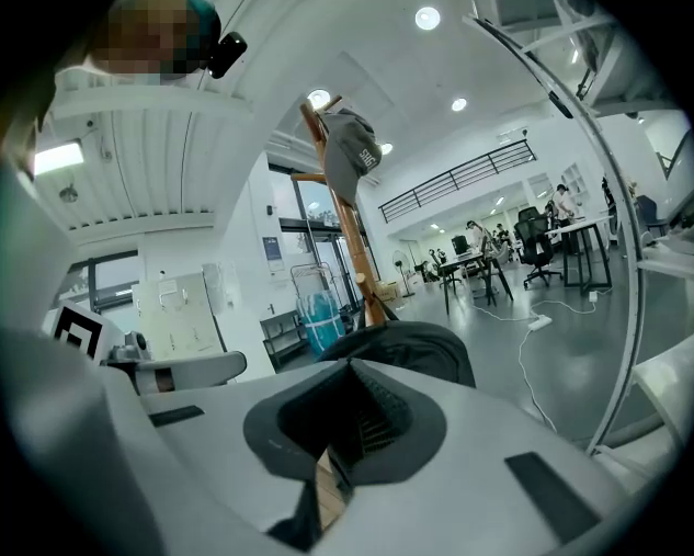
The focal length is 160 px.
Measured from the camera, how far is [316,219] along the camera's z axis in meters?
4.258

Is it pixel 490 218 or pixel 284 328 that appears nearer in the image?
pixel 284 328

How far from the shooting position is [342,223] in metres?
0.320

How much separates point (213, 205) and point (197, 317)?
1.579 meters

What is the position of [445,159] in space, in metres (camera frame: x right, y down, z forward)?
(3.169, -3.833, 4.209)

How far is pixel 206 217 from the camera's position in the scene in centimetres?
206.2

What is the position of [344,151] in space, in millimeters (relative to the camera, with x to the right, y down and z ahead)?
(-5, -243, 275)

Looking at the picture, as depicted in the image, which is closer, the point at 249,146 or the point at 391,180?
the point at 249,146

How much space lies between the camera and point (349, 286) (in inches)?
179.20

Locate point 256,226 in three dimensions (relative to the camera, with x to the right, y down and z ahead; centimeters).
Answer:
(-167.1, -94.8, 276.3)

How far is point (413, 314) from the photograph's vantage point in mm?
2922

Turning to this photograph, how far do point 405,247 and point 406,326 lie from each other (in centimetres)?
620.5

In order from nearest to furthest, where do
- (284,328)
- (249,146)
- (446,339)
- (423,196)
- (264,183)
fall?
1. (446,339)
2. (249,146)
3. (284,328)
4. (264,183)
5. (423,196)

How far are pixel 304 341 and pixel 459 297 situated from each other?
3.025m

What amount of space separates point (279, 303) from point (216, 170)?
85.56 inches

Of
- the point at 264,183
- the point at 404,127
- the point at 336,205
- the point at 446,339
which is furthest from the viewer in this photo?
the point at 404,127

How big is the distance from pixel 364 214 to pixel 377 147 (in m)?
5.654

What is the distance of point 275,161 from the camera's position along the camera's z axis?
3623 millimetres

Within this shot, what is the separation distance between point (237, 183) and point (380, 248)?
4.725 m

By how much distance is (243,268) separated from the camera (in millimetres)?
2449

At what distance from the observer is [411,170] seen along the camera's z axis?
505.5cm

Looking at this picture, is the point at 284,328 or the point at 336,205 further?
the point at 284,328

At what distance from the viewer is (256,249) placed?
8.796 feet
